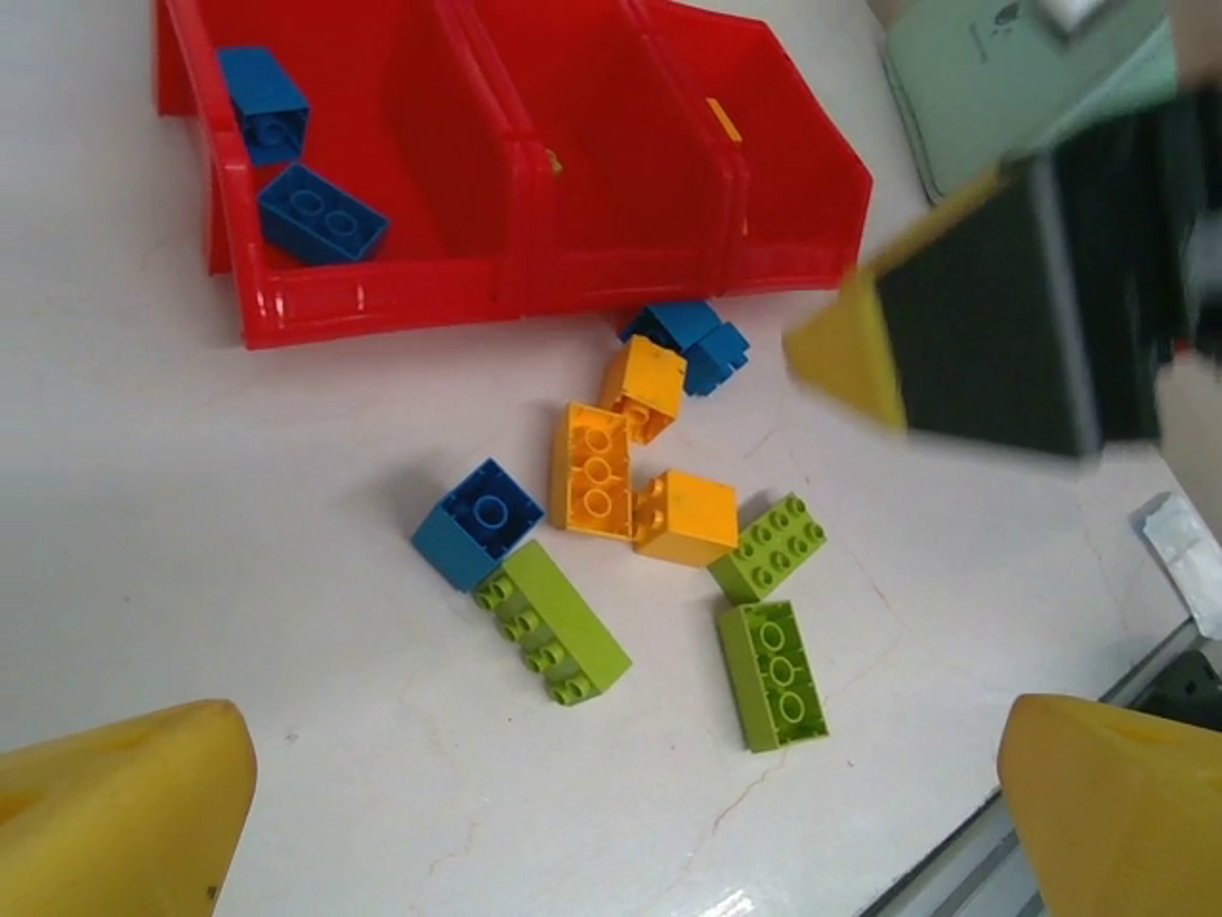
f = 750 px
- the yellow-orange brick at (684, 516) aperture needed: 47 mm
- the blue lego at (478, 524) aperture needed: 31 mm
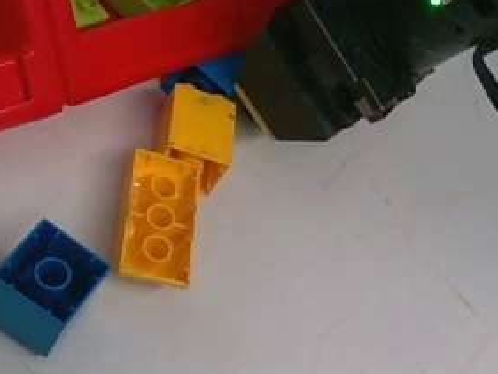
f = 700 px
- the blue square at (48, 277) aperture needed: 32 mm
